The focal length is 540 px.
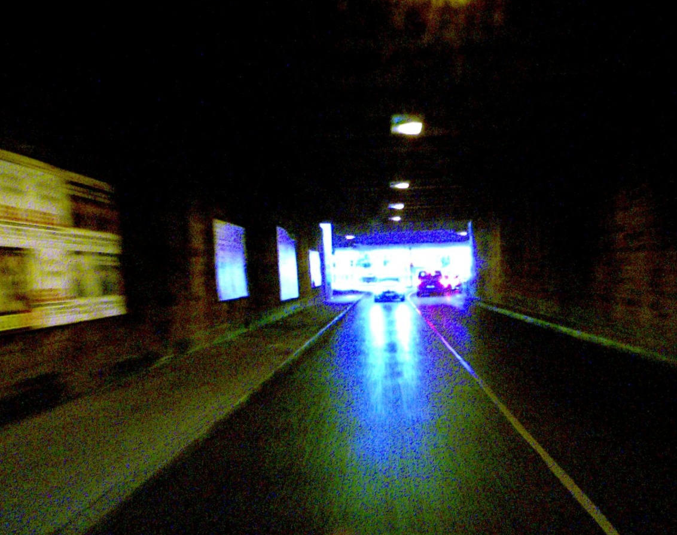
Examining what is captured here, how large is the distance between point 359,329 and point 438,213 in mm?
13127

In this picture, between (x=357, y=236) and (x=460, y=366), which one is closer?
(x=460, y=366)

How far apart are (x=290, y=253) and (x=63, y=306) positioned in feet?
47.0

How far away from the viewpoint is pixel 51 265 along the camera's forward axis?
20.7ft

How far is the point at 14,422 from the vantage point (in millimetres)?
5584

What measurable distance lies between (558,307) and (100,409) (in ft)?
41.4

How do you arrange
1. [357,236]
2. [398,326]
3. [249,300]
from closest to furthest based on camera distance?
[249,300], [398,326], [357,236]

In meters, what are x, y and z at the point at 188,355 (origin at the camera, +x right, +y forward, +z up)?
(-2.72, 10.14, -1.62)

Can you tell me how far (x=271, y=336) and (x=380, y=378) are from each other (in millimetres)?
5867

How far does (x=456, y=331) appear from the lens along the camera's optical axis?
14861mm

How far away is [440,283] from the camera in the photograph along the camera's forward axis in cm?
3530

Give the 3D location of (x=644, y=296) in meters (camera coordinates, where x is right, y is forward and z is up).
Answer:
(5.88, 10.01, -0.55)

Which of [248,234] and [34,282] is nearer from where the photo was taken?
[34,282]

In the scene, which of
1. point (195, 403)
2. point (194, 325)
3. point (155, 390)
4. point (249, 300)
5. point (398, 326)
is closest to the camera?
point (195, 403)

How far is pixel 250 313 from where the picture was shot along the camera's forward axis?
48.1 feet

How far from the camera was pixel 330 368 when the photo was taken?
985 cm

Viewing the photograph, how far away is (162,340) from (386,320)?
36.2 feet

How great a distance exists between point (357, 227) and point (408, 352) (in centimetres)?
2757

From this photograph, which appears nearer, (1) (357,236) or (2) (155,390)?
(2) (155,390)

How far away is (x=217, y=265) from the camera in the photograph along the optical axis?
12060 mm

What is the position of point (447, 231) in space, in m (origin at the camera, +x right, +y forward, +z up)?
(8.20, 40.03, 2.63)

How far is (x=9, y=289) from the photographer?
18.5ft

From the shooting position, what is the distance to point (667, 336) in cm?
912
